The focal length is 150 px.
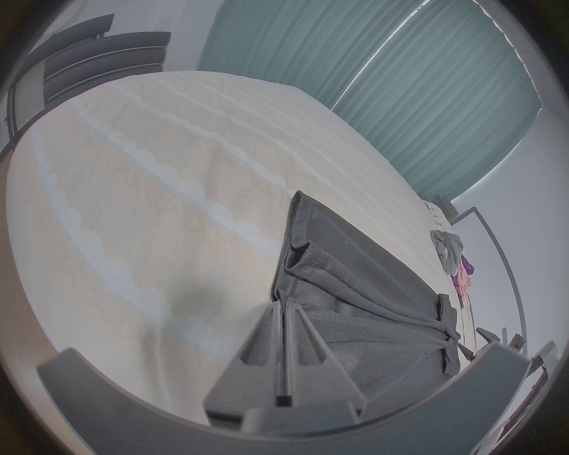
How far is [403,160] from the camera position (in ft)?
4.14

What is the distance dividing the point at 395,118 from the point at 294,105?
4.268 feet

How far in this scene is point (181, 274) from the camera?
0.08 metres

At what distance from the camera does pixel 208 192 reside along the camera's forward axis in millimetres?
115

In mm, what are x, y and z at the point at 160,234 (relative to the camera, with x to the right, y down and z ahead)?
(-79, 4, 82)

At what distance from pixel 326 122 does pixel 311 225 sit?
1.897ft

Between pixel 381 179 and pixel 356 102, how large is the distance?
120.4 cm

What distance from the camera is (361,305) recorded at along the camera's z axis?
0.13 meters

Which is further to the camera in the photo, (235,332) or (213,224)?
(213,224)

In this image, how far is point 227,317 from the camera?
81 mm

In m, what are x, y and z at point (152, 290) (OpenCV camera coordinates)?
(-0.074, 0.035, 0.066)

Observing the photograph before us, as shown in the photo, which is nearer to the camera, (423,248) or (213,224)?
(213,224)

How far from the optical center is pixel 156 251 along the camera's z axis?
0.250 ft

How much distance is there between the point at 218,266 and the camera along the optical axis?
9.4 cm

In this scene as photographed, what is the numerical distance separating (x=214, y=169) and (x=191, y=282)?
0.326 feet

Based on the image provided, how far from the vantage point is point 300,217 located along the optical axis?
0.14 metres

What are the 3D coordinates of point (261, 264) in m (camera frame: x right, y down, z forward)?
(-0.017, 0.027, 0.111)

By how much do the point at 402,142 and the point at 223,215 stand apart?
5.888 feet

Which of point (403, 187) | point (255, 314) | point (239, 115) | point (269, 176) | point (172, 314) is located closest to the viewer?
point (172, 314)

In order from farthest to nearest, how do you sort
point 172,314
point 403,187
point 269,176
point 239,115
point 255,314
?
point 403,187 > point 239,115 > point 269,176 > point 255,314 > point 172,314

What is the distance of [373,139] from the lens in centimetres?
124.9

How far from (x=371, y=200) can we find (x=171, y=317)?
0.35 m
